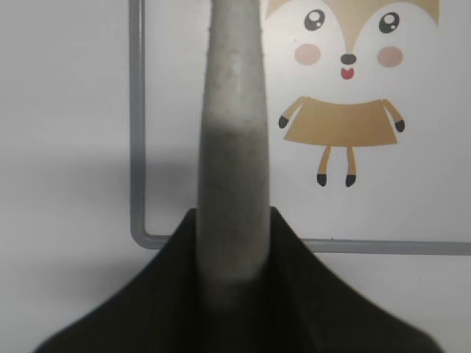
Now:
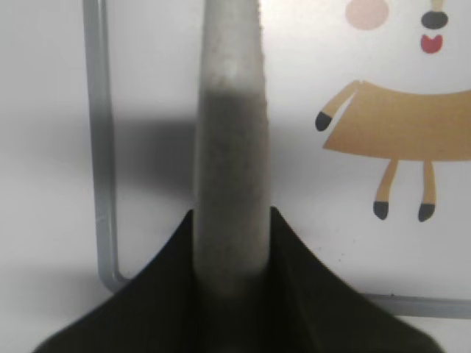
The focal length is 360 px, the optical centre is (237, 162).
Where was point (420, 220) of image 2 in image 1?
[347, 186]
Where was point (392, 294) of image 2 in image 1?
[332, 238]
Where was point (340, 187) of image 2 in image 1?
[295, 165]
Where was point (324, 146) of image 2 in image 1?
[284, 138]
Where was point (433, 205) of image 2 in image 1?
[354, 175]
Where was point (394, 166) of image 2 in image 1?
[329, 150]
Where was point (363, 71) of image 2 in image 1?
[306, 90]
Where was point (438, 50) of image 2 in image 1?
[351, 77]
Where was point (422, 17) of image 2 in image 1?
[341, 57]
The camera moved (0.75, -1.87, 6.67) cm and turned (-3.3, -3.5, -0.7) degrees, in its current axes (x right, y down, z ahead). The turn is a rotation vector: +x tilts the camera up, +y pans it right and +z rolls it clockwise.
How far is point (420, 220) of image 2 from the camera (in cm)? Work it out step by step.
Match in image 1: (347, 186)
Lens distortion: small
Corrected for the turn = (347, 186) rotated by (3.3, 3.5, 0.7) degrees = (371, 167)
Shift in y = 167 - 220 = -53 px
Pixels from centre = 167 - 162 = 5 px
Depth = (focal length * move down - pixels from centre * move ahead) / shift = (360 * (-1.87) - 5 * 6.67) / (-53) = (-673.2 - 33.35) / (-53) = -706.55 / (-53) = 13.3 cm
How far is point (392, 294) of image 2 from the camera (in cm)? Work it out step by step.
Match in image 1: (332, 238)
Lens distortion: small
Corrected for the turn = (332, 238) rotated by (3.3, 3.5, 0.7) degrees = (354, 219)
Shift in y = 219 - 294 = -75 px
Pixels from centre = 219 - 162 = 57 px
Depth = (focal length * move down - pixels from centre * move ahead) / shift = (360 * (-1.87) - 57 * 6.67) / (-75) = (-673.2 - 380.19) / (-75) = -1053.39 / (-75) = 14.0 cm
